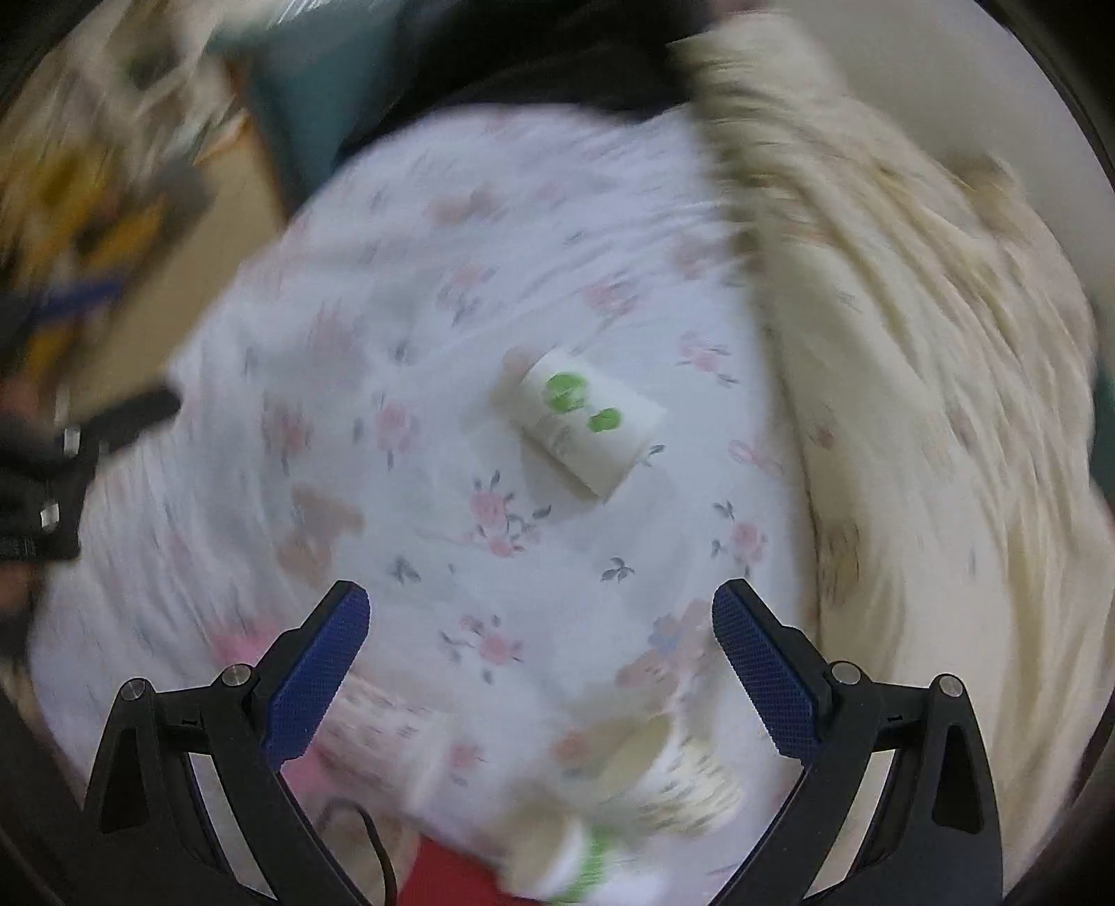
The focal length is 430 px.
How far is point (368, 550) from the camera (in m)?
0.249
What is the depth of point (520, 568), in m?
0.259
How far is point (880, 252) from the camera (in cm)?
26.9
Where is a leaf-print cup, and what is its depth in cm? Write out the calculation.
Pixel: (594, 423)
Edges: (529, 370), (639, 459)
Size in pixels = sqrt((639 - 529)^2 + (459 - 370)^2) = 141 px
Actual size ≈ 8.1 cm
Depth = focal length * actual size / size in pixels = 430 * 8.1 / 141 = 24.7 cm
